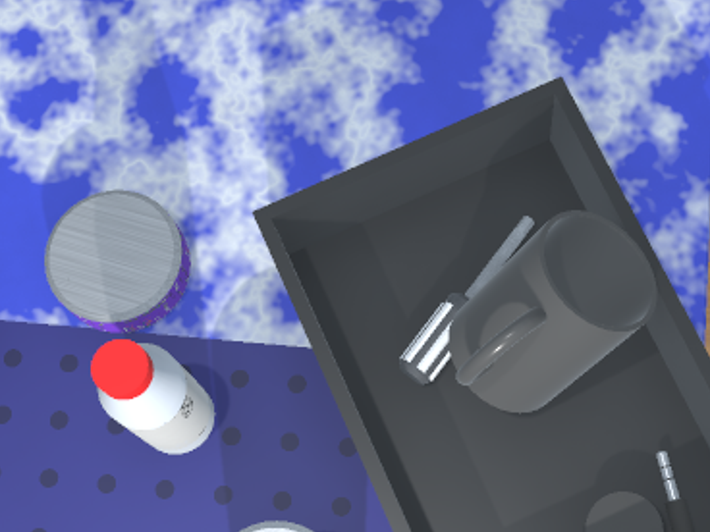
> how far apart the screwdriver near 436,328 and the spot at 309,64
Roughly 20.7 cm
> how far apart the spot at 573,480 and the spot at 523,469
Roughly 3.1 cm
> how far apart the spot at 350,344 and the spot at 705,380
Roughly 22.1 cm
> how far apart the spot at 552,255 and the spot at 454,320
Roughly 7.0 cm
> Checking: how far is the spot at 454,320 from my camera right now?
Roughly 82.7 cm
> Tell me how far into the scene the screwdriver near 436,328 sits, measured from the camera.
Roughly 84.5 cm
> What's the z-distance of the spot at 309,64 from the camera?
Roughly 93.1 cm
> What's the camera's distance to the spot at 573,480?
Roughly 83.4 cm
